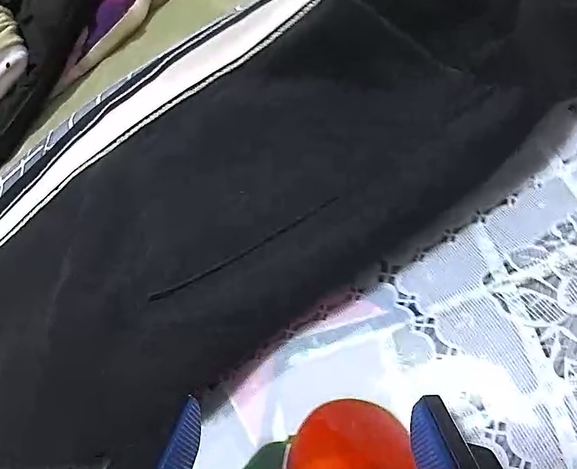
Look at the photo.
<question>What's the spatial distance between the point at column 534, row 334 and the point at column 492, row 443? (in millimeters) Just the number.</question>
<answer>35</answer>
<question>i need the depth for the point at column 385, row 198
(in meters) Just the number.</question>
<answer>0.164</answer>
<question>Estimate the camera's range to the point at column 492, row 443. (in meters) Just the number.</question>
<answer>0.108</answer>
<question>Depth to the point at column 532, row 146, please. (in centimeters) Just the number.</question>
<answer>16.4</answer>
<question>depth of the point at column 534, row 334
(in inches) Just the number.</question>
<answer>4.8</answer>
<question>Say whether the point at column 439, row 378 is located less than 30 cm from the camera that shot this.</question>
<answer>yes</answer>
